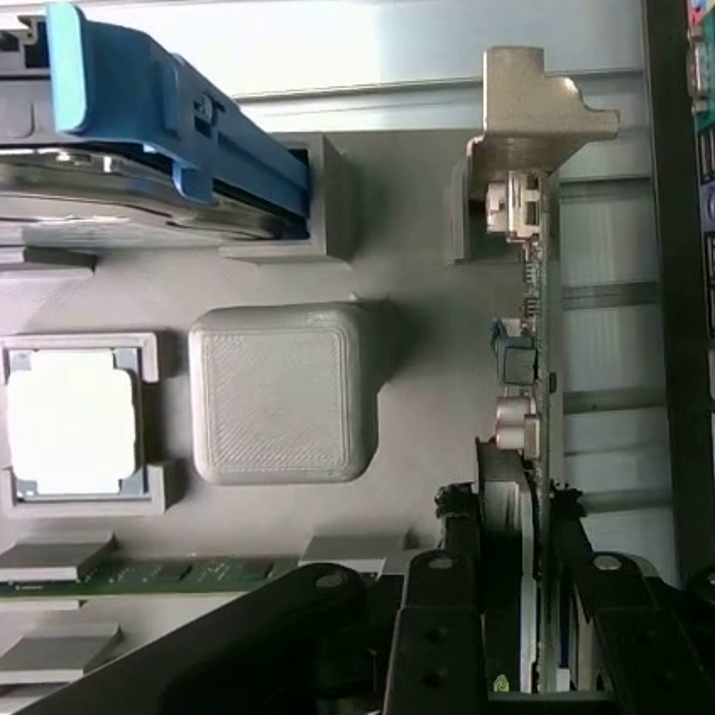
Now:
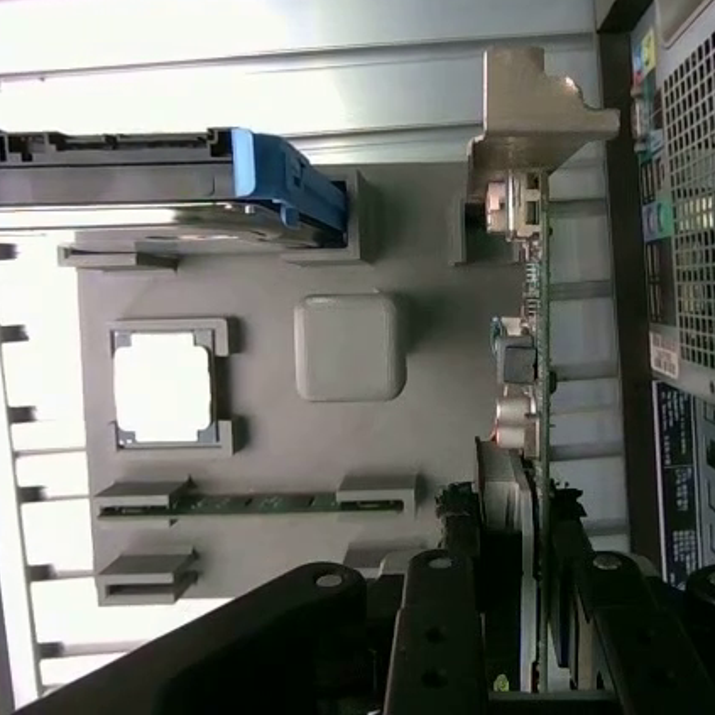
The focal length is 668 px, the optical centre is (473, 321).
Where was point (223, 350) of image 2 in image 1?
[153, 374]
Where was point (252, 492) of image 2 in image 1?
[194, 556]
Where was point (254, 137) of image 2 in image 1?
[85, 25]
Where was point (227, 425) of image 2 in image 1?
[158, 471]
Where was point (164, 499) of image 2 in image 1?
[72, 572]
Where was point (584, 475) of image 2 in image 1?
[622, 529]
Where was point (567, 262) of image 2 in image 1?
[597, 259]
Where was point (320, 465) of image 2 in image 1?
[282, 520]
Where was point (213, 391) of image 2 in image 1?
[140, 427]
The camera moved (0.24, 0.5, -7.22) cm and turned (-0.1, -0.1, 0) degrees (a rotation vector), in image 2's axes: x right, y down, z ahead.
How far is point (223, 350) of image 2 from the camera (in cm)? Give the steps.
Same point in image 1: (153, 374)
Lens distortion: small
With the camera's turn undone = (153, 374) rotated by (0.1, 0.1, 0) degrees = (154, 373)
Disparity in x = 154 − 223 = -69 px
Pixels from centre = 154 − 473 = -319 px
Depth = (focal length × move right − pixels from centre × move ahead) / disparity = (668 × 0.24 − (-319) × (-7.22)) / (-69) = (160.32 − 2303.18) / (-69) = -2142.86 / (-69) = 31.1 cm
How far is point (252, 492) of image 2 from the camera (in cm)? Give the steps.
Same point in image 1: (194, 556)
Lens distortion: small
With the camera's turn undone = (194, 556) rotated by (0.1, 0.1, 0) degrees = (196, 555)
Disparity in y = 555 − 492 = 63 px
Pixels from centre = 555 − 321 = 234 px
Depth = (focal length × move down − pixels from centre × move ahead) / disparity = (668 × 0.5 − 234 × (-7.22)) / 63 = (334 − (-1689.48)) / 63 = 2023.48 / 63 = 32.1 cm
